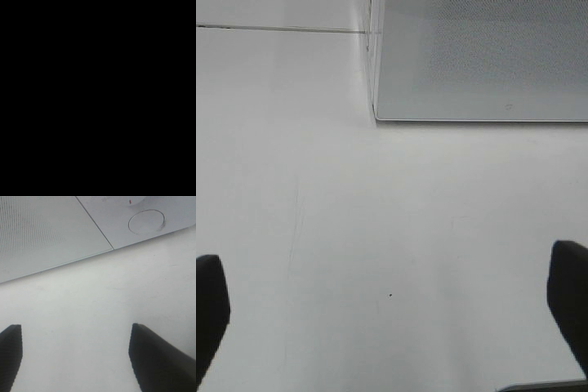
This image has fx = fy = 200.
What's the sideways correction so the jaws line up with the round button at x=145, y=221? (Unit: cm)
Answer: right by 7.0 cm
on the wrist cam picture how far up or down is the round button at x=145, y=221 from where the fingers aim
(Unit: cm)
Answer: up by 6.0 cm
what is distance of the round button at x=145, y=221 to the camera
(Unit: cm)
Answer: 19.7 cm
